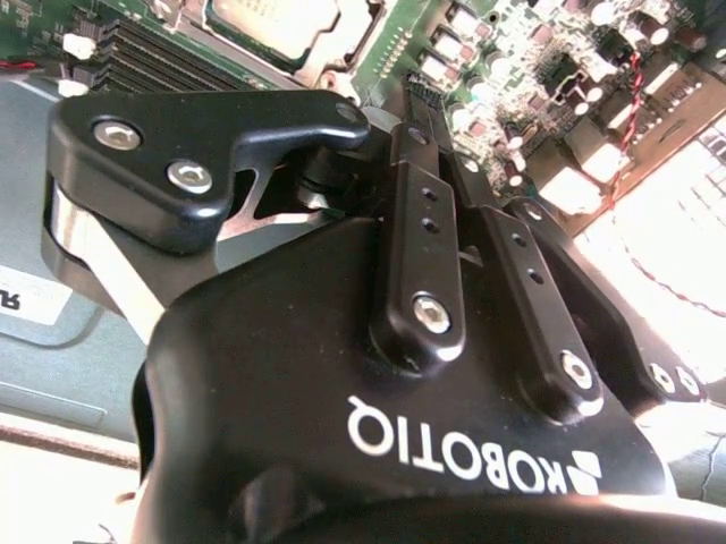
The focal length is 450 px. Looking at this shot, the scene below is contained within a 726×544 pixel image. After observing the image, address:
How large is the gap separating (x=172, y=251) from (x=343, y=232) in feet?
0.093

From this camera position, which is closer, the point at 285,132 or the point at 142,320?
the point at 142,320

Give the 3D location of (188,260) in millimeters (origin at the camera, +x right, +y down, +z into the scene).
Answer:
(-28, -2, 72)

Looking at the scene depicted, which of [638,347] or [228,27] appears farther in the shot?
[228,27]

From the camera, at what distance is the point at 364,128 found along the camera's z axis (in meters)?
0.107

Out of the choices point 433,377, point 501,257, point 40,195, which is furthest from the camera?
point 40,195

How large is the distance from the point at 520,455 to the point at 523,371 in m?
0.014

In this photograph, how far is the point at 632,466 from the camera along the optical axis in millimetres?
69

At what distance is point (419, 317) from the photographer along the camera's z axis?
0.064 m

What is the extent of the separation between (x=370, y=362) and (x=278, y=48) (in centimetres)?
16.2

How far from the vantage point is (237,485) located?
4.5 cm

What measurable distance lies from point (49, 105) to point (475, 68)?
7.38 inches

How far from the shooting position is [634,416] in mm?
82

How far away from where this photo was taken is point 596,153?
19.1 cm

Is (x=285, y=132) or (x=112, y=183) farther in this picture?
(x=285, y=132)

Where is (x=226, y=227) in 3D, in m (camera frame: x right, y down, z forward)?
(-0.027, -0.009, 0.091)

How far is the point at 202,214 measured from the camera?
2.69 inches

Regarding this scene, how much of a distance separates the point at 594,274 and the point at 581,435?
49 mm

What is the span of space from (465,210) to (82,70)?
0.552ft

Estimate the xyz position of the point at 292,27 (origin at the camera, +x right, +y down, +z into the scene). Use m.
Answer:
(-0.028, -0.096, 0.176)

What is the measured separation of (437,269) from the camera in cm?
7.4

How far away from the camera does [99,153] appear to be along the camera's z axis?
6.6 cm

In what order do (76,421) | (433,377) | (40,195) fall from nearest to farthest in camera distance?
(433,377) < (76,421) < (40,195)
